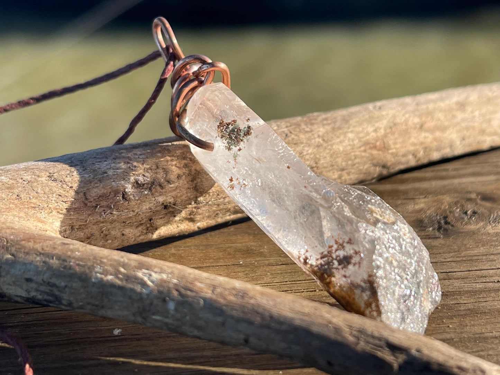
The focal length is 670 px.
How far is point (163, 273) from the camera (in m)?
0.087
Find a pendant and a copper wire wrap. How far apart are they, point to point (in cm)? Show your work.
Pendant: pixel (303, 201), depth ≈ 9.8 cm
Copper wire wrap: pixel (186, 80), depth ≈ 10.3 cm
Difference across the image ≈ 2.6 cm
Depth difference = 10.3 - 9.8 = 0.5 cm
Distance = sqrt(difference across the image^2 + depth difference^2) = sqrt(2.6^2 + 0.5^2) = 2.6 cm
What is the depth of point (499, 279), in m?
0.103
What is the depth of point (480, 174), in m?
0.133
